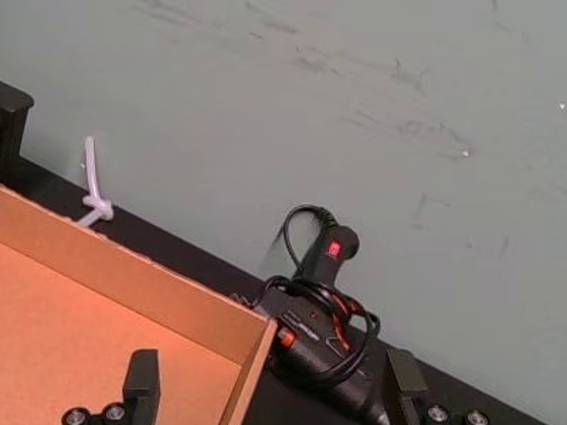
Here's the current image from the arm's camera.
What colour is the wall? Grey
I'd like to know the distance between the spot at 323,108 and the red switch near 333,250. 9.8 cm
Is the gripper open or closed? Open
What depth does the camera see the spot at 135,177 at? 44.4 cm
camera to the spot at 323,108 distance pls 38.8 cm
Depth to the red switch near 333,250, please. 38.9 cm
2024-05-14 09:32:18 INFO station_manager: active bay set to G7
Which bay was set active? G7
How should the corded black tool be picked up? By its body, without snagging the cord
